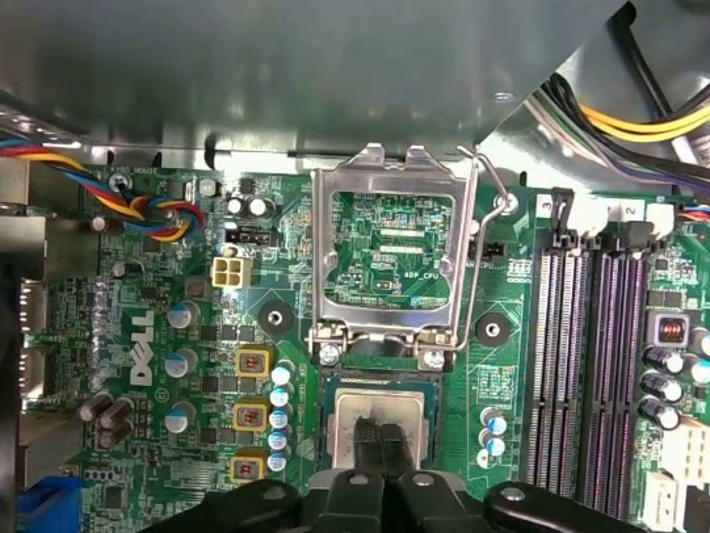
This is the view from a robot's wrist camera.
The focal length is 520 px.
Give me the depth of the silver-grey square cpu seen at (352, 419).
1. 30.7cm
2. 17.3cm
2.
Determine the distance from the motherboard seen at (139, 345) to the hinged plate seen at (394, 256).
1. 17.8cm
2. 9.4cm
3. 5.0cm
2.
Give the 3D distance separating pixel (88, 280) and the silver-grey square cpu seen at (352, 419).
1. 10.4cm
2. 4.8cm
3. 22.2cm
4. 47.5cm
1.
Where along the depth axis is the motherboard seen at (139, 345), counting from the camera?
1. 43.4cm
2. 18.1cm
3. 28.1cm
2.
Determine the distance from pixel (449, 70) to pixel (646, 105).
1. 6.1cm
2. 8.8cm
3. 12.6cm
3.
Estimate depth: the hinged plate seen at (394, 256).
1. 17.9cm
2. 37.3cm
1.
